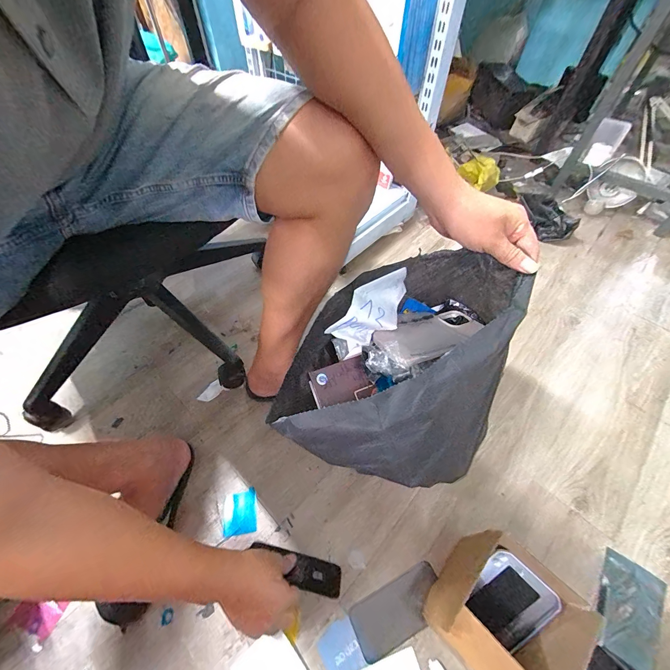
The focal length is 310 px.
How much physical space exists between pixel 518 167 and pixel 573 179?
19.1 centimetres

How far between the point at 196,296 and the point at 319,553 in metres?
0.709

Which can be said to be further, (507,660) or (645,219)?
(645,219)

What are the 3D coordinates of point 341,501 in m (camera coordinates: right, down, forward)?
(0.012, 0.319, 0.596)

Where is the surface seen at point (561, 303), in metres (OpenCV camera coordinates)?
(0.623, -0.085, 0.855)

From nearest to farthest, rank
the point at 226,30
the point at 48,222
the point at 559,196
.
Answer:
the point at 48,222
the point at 226,30
the point at 559,196

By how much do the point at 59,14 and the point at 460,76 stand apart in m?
1.591

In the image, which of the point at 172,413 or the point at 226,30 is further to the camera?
the point at 226,30

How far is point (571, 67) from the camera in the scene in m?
1.191

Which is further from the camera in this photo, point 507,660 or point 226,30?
point 226,30

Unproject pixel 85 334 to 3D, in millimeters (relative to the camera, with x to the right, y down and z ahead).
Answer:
(-526, -1, 657)

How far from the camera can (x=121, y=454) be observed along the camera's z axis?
48.9 centimetres

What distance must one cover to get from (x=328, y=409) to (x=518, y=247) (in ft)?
1.005

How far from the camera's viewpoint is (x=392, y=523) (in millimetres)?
578

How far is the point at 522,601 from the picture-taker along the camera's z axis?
45.0cm

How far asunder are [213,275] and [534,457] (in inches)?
36.54

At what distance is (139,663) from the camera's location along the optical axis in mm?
468

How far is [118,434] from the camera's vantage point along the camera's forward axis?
658 millimetres

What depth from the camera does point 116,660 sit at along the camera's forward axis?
47.0cm

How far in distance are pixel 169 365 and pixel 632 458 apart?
3.373 ft

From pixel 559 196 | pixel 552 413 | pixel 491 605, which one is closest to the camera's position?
pixel 491 605

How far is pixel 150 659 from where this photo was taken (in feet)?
1.547

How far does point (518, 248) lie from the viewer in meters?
0.384
